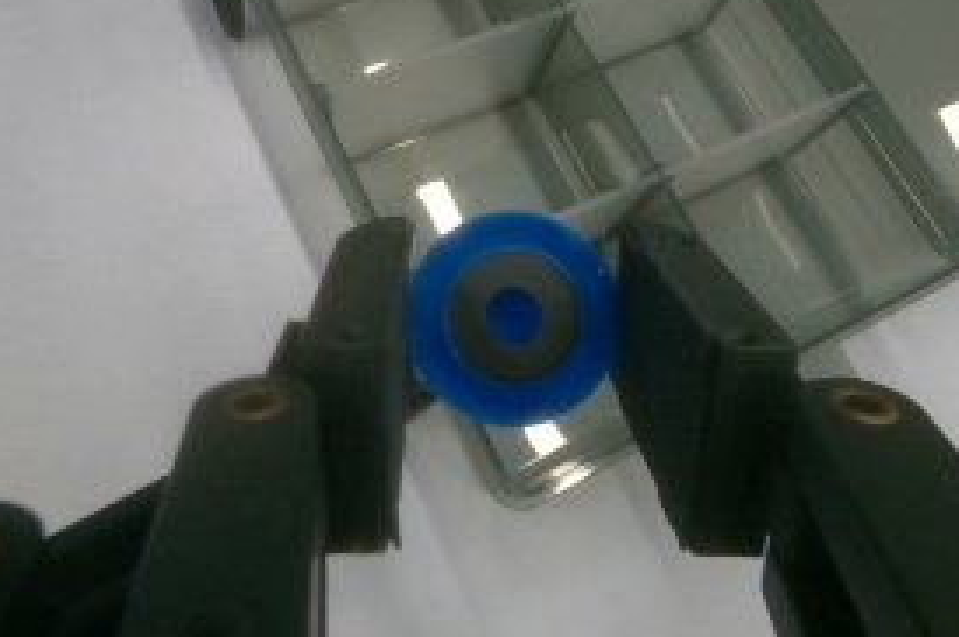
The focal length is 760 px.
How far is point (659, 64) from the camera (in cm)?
23.3
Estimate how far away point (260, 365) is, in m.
0.189
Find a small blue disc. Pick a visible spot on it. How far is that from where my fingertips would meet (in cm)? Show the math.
Where the fingertips would meet: pixel (503, 272), depth ≈ 11.2 cm
Small blue disc: pixel (512, 302), depth ≈ 8.7 cm
Ahead = object depth − fingertip depth = 8.7 − 11.2 = -2.5 cm
Right of the fingertips ≈ -0.1 cm
Down from the fingertips ≈ 0.2 cm
Distance = √(ahead² + right² + down²) = √((-2.5)² + (-0.1)² + 0.2²) = 2.5 cm
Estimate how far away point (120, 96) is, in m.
0.210
